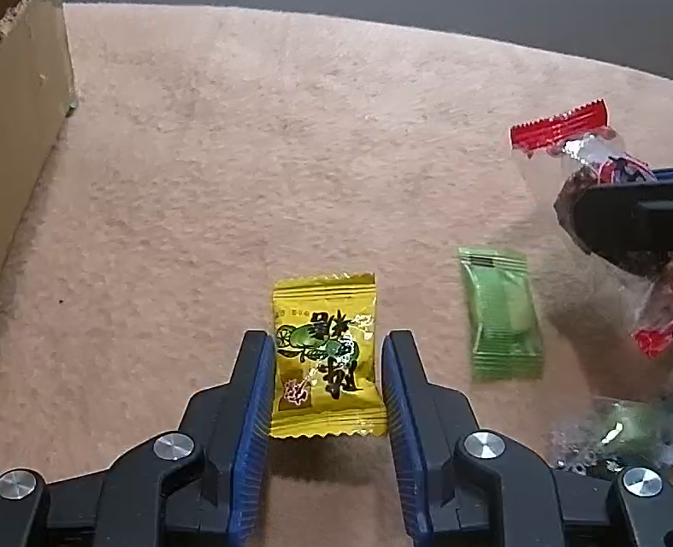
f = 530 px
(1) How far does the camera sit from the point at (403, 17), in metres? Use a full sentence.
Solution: Looking through the camera, the point at (403, 17) is about 0.666 m away.
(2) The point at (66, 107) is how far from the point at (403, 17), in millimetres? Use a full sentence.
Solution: The Euclidean distance from the point at (403, 17) to the point at (66, 107) measures 604 mm.
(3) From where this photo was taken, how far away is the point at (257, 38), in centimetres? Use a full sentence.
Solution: The estimated depth of the point at (257, 38) from the camera is 22.4 cm.
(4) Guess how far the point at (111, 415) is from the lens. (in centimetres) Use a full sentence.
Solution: The point at (111, 415) sits 12.5 cm from the camera.
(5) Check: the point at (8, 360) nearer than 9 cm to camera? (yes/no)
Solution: no
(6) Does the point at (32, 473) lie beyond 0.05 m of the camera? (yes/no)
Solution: yes
